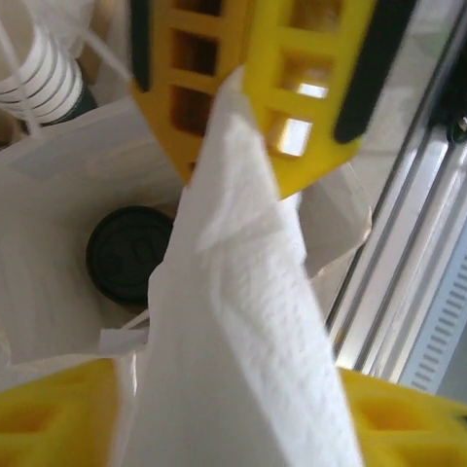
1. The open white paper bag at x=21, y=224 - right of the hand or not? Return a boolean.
False
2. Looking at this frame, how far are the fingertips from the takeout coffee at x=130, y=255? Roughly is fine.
The takeout coffee at x=130, y=255 lies roughly 24 centimeters from the fingertips.
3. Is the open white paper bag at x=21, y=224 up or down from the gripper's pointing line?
In the gripper frame, pointing straight at the open white paper bag at x=21, y=224 requires the gripper to move down.
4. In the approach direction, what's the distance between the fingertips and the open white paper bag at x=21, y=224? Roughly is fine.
The forward offset of the open white paper bag at x=21, y=224 from the gripper's fingertips along the gripper's axis is 19 centimeters.
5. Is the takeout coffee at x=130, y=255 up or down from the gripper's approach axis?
In gripper coordinates, the vertical direction toward the takeout coffee at x=130, y=255 is down.
